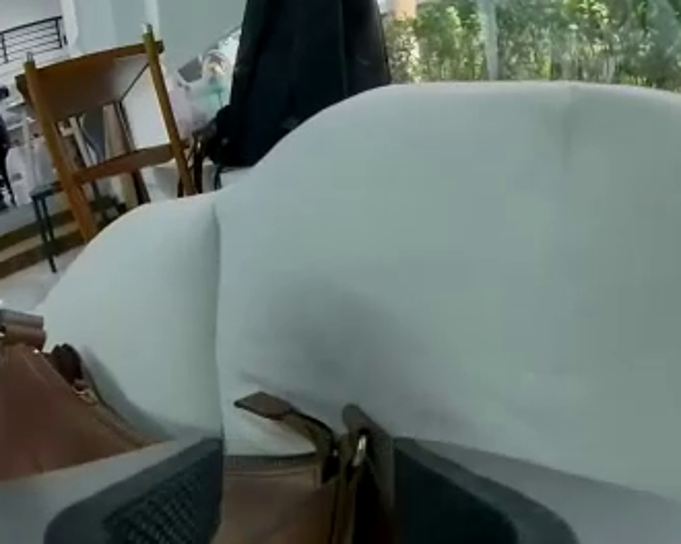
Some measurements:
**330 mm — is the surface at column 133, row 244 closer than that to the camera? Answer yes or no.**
Yes.

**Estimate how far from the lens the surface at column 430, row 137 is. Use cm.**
15 cm.

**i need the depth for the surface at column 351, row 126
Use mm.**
175 mm.

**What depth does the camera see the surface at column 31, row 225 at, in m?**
1.38 m.

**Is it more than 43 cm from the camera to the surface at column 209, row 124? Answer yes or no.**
Yes.

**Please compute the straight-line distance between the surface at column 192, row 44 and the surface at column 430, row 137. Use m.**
1.17 m.

